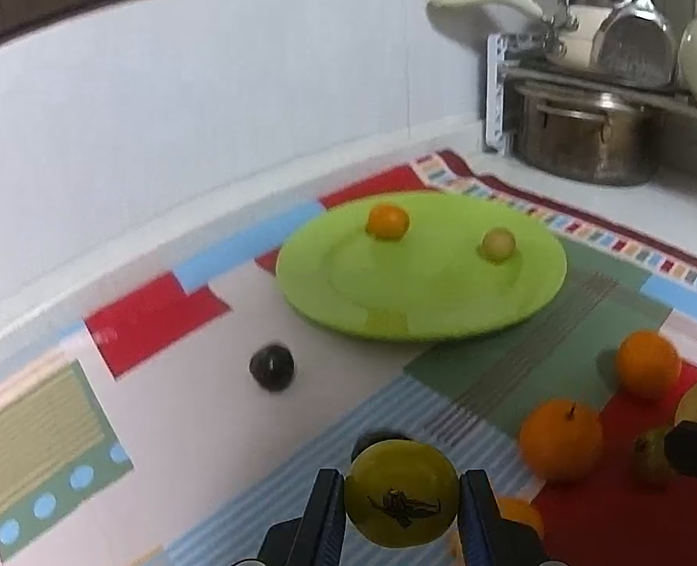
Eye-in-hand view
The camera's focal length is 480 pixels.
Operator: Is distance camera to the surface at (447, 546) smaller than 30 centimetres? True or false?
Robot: True
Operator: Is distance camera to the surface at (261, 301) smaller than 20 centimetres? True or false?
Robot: False
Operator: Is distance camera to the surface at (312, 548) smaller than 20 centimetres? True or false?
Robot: True
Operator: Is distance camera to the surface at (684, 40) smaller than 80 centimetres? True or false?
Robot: True
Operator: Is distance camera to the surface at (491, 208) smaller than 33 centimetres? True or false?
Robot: False
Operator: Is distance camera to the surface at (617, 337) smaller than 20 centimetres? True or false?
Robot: False
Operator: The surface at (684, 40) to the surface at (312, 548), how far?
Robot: Close to 56.7 centimetres.
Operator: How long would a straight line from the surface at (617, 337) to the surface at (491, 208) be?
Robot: Best guess: 17.8 centimetres.
